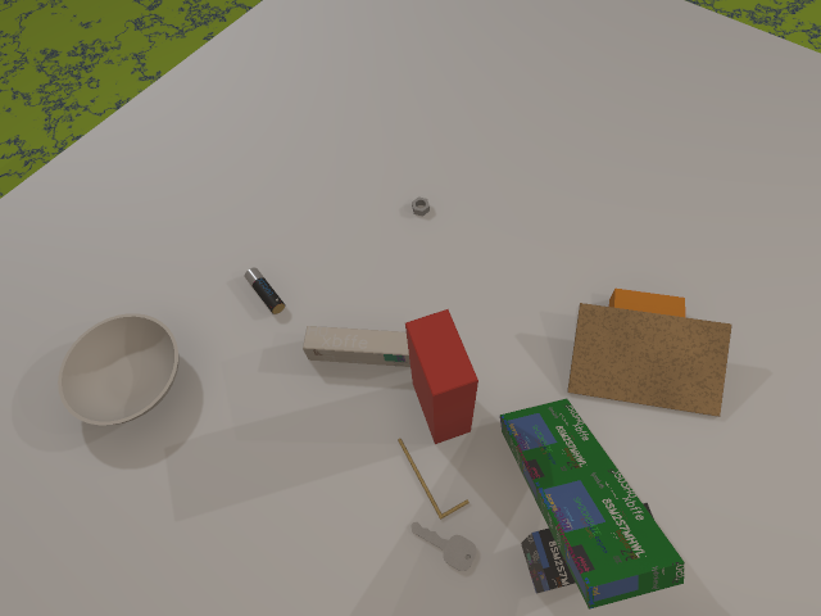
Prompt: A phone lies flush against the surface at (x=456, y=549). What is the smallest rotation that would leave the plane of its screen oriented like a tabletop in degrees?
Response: 0 deg

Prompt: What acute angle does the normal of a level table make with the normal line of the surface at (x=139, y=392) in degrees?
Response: 0 deg

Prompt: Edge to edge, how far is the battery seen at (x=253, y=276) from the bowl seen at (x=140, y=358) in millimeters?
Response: 82 mm

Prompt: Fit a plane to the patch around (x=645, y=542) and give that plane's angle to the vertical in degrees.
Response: 54 deg

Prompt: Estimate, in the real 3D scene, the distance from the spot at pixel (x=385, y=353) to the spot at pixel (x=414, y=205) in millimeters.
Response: 169 mm

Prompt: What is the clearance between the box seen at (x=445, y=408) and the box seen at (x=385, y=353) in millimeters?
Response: 14 mm

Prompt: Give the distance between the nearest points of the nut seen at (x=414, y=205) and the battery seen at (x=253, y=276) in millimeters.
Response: 157 mm

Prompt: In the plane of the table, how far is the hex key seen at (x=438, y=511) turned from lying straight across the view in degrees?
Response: 62 deg

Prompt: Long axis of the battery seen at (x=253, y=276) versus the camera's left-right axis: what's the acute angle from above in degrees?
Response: 52 deg

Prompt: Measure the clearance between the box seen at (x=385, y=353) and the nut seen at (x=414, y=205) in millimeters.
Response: 141 mm

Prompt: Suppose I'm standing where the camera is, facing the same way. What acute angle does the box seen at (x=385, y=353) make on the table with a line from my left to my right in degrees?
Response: 5 deg

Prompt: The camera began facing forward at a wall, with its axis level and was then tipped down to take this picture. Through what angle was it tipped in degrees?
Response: 62 deg

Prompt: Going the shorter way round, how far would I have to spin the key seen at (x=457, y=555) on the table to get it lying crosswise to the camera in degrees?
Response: 29 deg

